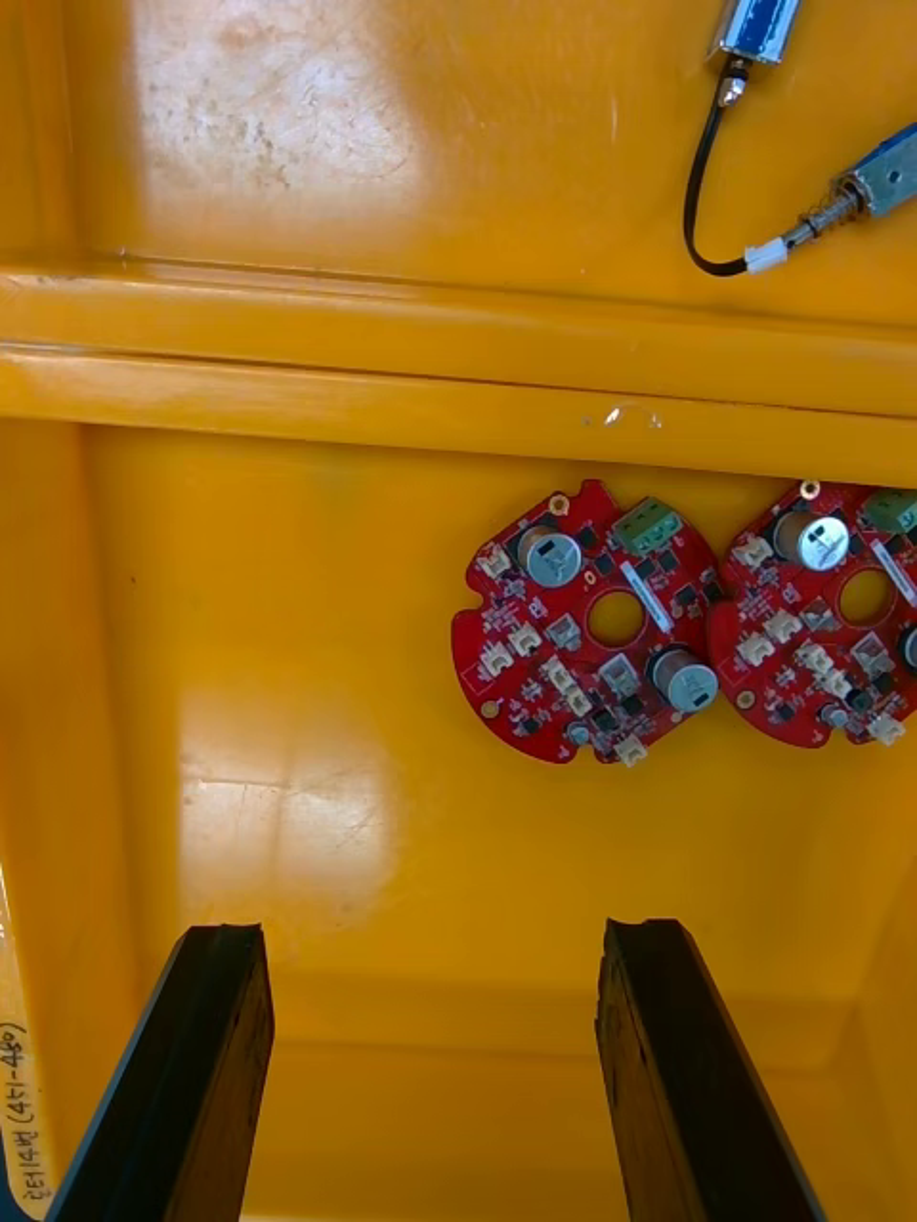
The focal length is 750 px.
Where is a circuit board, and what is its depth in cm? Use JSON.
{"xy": [533, 669], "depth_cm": 24.2}
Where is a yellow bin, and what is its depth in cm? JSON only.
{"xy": [266, 358], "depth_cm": 16.0}
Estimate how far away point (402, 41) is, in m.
0.194
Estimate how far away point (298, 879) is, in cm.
29.0
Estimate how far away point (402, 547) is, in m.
0.242
